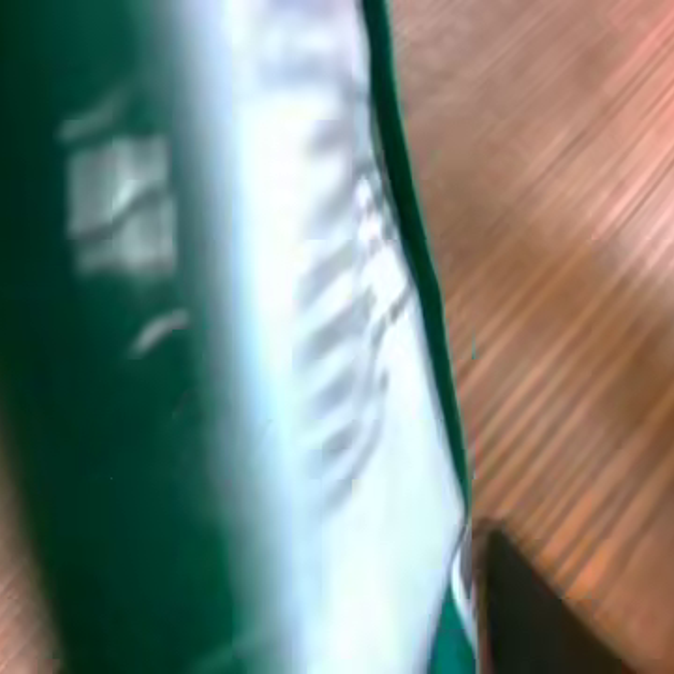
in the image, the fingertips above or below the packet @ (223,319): Below
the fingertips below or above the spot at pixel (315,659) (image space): Above
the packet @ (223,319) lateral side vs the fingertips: Left
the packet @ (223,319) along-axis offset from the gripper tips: 2.7 in
